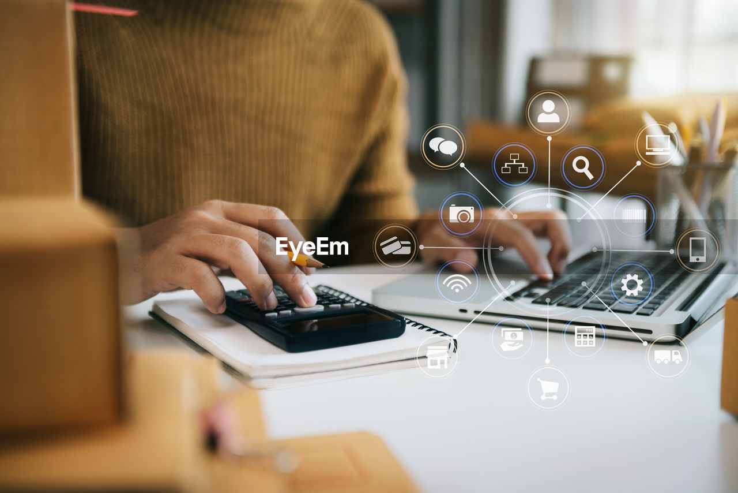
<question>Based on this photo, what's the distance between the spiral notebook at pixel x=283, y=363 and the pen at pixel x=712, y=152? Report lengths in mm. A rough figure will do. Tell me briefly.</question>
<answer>roughly 446 mm</answer>
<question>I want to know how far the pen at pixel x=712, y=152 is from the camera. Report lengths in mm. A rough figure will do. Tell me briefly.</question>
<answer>Around 784 mm.</answer>
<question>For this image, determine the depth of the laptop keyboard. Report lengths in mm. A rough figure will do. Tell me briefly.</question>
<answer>Around 726 mm.</answer>
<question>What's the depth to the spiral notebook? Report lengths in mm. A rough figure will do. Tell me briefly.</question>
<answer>Looks like 592 mm.</answer>
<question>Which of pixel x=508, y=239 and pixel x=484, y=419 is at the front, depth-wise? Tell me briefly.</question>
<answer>That would be pixel x=484, y=419.</answer>
